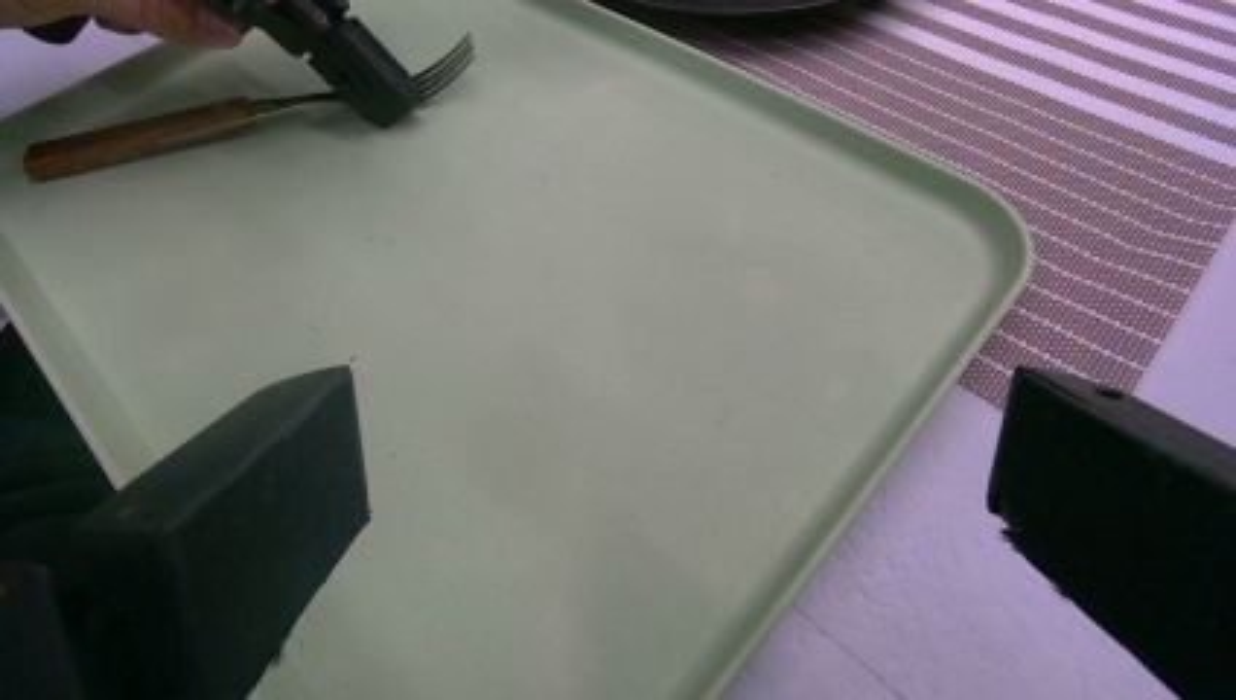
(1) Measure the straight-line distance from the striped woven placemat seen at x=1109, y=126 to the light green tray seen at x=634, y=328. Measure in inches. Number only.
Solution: 8.5
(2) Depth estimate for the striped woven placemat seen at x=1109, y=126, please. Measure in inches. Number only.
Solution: 10.1
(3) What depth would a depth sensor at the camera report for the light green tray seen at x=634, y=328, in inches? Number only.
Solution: 8.5
